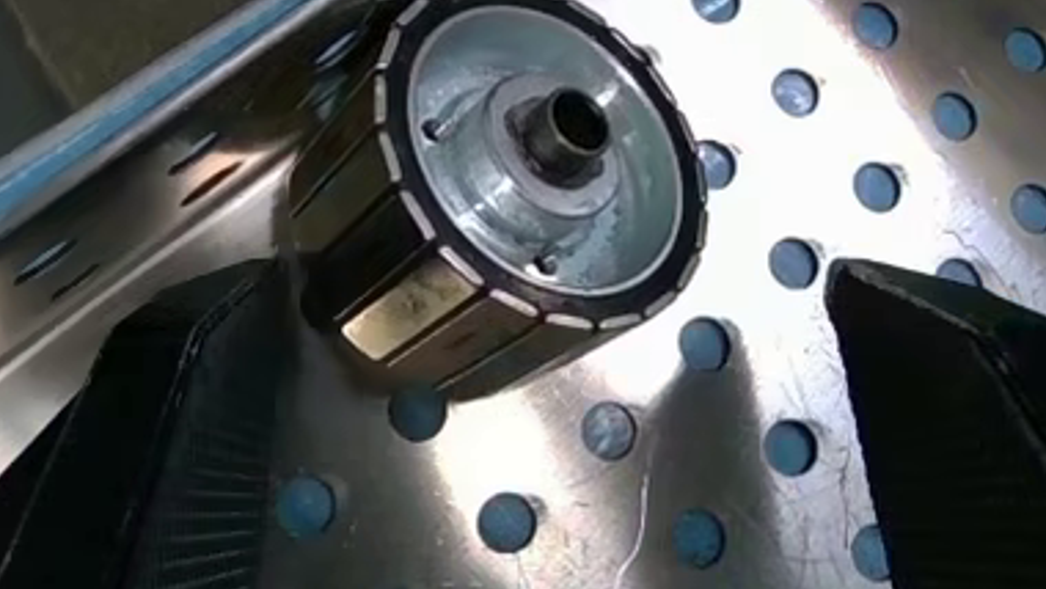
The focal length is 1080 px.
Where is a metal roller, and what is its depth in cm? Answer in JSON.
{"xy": [496, 199], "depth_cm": 9.4}
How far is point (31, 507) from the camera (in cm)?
6.6
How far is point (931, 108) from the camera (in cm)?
14.2
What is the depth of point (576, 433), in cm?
11.7
